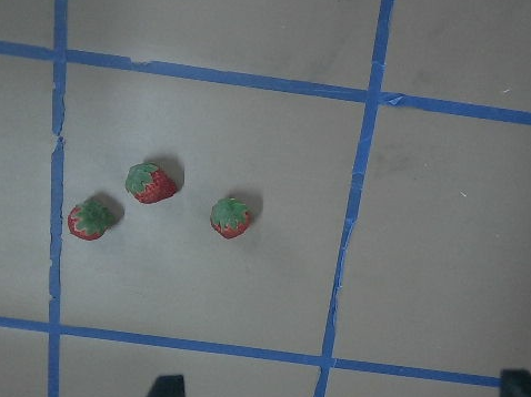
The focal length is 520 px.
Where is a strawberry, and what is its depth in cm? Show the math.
Position in the image: (149, 183)
Endpoints: (131, 167), (163, 199)
Size in pixels = sqrt((163 - 131)^2 + (199 - 167)^2) = 45 px
Real size: about 3.3 cm
Depth = focal length * real size / size in pixels = 520 * 3.3 / 45 = 38.1 cm
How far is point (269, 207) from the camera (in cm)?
42.5
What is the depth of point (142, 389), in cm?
47.1
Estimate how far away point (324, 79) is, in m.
0.398
